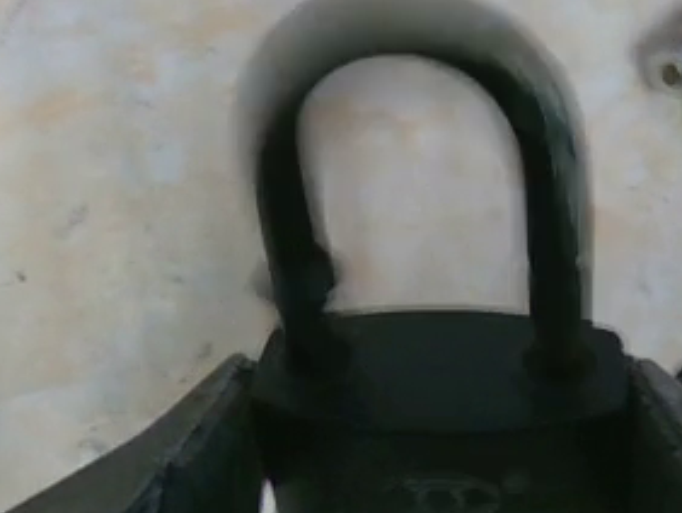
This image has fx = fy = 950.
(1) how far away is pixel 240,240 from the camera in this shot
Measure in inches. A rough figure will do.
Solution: 12 inches
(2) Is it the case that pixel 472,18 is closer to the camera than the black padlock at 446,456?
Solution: No
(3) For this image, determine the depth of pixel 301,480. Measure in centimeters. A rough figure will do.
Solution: 13 centimeters
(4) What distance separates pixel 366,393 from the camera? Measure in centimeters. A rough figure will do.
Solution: 13 centimeters
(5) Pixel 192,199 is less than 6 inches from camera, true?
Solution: No
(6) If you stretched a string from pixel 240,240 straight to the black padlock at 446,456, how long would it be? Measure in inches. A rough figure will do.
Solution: 7 inches
